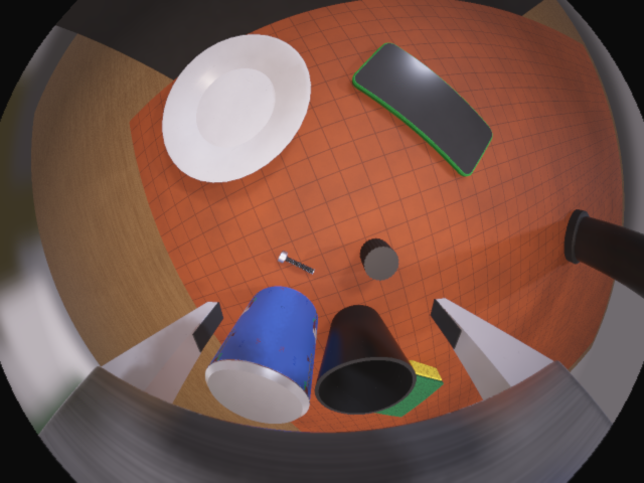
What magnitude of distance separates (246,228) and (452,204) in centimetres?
20.0

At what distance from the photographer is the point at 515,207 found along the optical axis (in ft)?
0.570

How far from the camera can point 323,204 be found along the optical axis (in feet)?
0.606

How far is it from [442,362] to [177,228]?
0.372 m

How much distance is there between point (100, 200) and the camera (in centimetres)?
103.3

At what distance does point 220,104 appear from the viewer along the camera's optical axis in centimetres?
15.9

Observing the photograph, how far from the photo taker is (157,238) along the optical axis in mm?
1083

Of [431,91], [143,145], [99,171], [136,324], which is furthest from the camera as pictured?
[136,324]

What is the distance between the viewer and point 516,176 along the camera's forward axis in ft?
0.540

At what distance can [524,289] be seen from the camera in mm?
199

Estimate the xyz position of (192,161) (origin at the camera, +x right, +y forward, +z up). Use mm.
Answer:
(-120, 163, 74)

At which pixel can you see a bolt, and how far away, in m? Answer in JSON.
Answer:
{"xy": [295, 262], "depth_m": 0.191}

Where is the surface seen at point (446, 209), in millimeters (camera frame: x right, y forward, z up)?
(120, 180, 30)

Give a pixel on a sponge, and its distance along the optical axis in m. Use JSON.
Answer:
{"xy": [420, 391], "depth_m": 0.204}

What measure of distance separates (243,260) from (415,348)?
224 mm

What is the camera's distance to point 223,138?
16.8 centimetres

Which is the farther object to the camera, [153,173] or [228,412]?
[228,412]

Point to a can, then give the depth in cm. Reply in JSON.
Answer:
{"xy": [268, 358], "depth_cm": 11.0}

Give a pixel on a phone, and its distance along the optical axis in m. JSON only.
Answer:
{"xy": [425, 106], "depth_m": 0.150}

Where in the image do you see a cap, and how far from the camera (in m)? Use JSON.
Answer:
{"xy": [378, 259], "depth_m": 0.166}

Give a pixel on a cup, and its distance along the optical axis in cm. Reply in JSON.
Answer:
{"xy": [363, 377], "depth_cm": 17.5}

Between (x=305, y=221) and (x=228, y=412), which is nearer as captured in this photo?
(x=305, y=221)

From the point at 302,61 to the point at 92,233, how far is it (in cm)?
226.8
